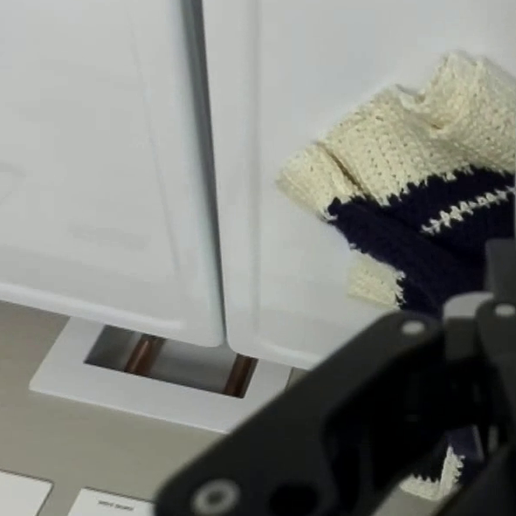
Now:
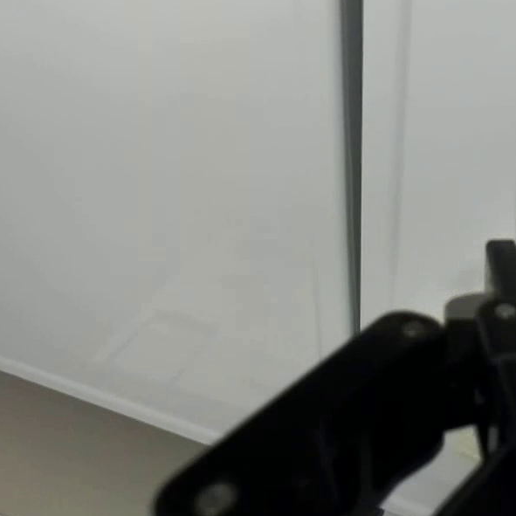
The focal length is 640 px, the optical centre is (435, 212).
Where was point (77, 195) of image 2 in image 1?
out of view
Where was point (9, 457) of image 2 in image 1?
out of view
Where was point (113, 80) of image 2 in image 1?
out of view
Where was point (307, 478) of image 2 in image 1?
on the gripper
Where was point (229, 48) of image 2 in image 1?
out of view
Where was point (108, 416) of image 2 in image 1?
out of view
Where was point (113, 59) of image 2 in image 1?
out of view
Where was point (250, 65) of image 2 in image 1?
out of view
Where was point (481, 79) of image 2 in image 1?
out of view
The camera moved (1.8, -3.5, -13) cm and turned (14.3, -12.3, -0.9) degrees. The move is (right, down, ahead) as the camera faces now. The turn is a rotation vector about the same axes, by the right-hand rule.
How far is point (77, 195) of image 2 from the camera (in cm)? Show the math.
In image 1: out of view, so can't triangulate
Depth by eye ~ 63.5 cm
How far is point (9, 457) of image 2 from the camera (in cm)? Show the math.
In image 1: out of view, so can't triangulate
Depth by eye ~ 92.1 cm
